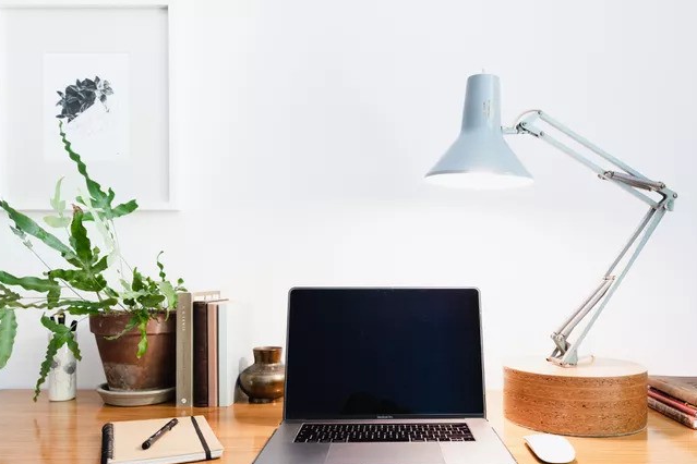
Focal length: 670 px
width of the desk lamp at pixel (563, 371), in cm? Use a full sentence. For the desk lamp at pixel (563, 371), the width is 39.4cm.
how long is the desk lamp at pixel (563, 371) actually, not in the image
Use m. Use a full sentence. A ruler laid along the desk lamp at pixel (563, 371) would read about 0.633m.
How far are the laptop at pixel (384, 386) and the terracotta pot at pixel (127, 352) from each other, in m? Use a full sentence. The Euclidean distance from the laptop at pixel (384, 386) to the terracotta pot at pixel (127, 352) measures 0.494m.
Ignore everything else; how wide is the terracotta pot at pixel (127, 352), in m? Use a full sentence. From the image, the width of the terracotta pot at pixel (127, 352) is estimated at 0.174m.
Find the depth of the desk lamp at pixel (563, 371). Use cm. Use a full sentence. The distance from the camera to the desk lamp at pixel (563, 371) is 113.6cm.
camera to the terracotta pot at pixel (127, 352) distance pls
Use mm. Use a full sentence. Seen from the camera, the terracotta pot at pixel (127, 352) lies at a depth of 1260mm.
